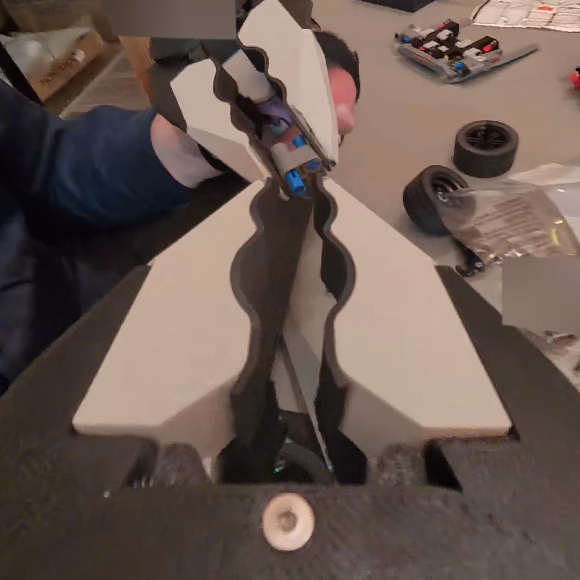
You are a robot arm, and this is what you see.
closest between the grey table at pixel (531, 132) and the part-built car chassis at pixel (459, 53) = The grey table.
the spot at pixel (466, 403) depth = 0.070 metres.
deeper object, the spot at pixel (118, 250) vs the spot at pixel (179, 250) = The spot at pixel (118, 250).
Distance (the grey table at pixel (531, 132), the part-built car chassis at pixel (459, 53)) = 0.126 metres.
